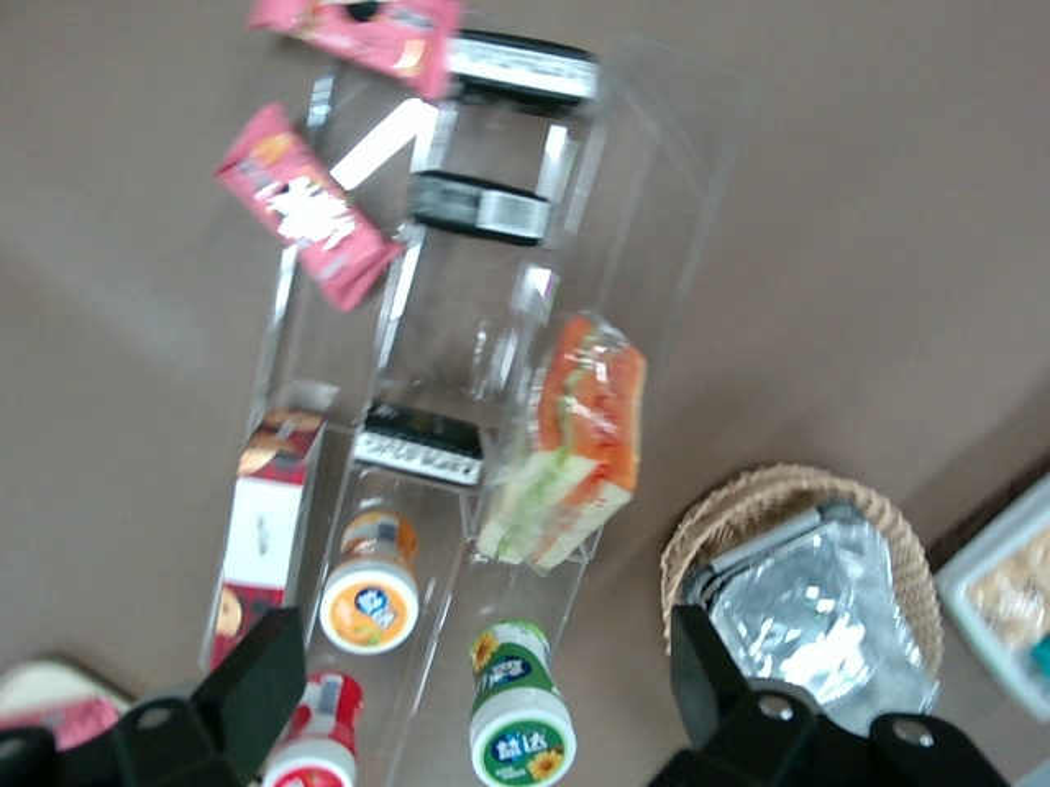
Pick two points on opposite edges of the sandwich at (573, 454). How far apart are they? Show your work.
True span ≈ 14.3 cm
Endpoints: (531, 566), (619, 333)
Span in pixels = √((619 − 531)² + (566 − 333)²) = 249 px
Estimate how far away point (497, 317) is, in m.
0.492
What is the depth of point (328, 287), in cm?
41.5
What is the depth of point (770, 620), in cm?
53.9
